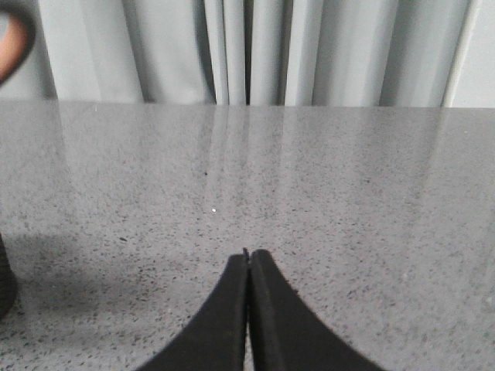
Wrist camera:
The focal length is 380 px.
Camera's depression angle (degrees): 27
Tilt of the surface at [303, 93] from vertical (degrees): 1
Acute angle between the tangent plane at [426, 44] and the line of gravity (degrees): 5
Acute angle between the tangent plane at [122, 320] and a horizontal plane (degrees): 0
